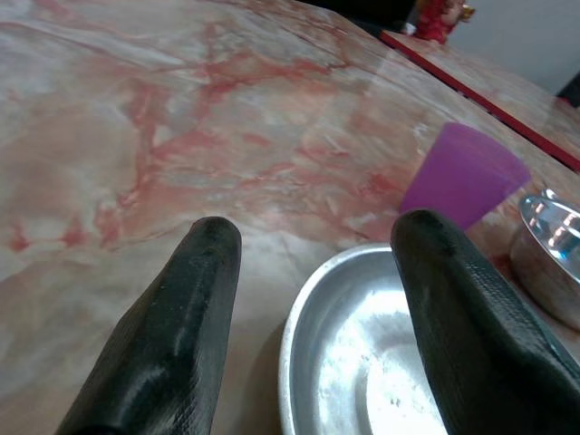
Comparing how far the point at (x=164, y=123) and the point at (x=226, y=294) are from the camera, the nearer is the point at (x=226, y=294).
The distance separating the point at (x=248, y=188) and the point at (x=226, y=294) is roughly 20.7 cm.
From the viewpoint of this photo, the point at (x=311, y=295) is 17.9 cm away.
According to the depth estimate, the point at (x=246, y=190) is 27.9 cm from the camera.
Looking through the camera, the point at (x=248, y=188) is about 28.2 cm away.
